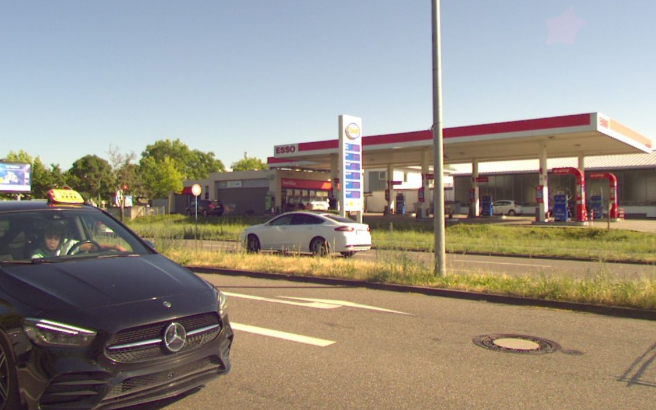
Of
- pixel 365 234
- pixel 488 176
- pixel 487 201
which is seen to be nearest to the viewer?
pixel 365 234

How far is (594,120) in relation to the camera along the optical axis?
32.0m

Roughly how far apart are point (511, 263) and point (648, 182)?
3983cm

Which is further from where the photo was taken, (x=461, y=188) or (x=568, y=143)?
(x=461, y=188)

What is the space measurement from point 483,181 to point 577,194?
12.7m

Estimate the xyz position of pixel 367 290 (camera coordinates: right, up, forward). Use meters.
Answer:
(0.63, -1.37, 9.67)

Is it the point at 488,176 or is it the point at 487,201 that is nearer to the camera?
the point at 487,201

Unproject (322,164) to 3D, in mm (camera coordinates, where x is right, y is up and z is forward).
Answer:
(-519, 3405, 50589)

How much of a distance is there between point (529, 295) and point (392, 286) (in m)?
2.14

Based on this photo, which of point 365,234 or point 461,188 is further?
point 461,188

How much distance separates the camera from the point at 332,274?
35.2 ft

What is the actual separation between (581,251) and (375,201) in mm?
46838

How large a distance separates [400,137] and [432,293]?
3036cm

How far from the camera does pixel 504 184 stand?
58.6 meters

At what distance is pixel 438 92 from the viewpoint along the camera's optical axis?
32.7ft

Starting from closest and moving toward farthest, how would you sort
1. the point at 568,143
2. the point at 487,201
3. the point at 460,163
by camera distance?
1. the point at 568,143
2. the point at 487,201
3. the point at 460,163

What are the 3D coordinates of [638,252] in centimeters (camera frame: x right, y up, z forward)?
(1025, -153, 2024)

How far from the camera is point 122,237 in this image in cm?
535

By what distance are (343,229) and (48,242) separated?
41.4 ft

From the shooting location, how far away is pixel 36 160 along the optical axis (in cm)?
6811

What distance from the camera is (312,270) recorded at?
1098cm

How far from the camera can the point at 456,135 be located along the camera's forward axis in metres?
36.6

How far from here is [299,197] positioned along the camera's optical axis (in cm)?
5788
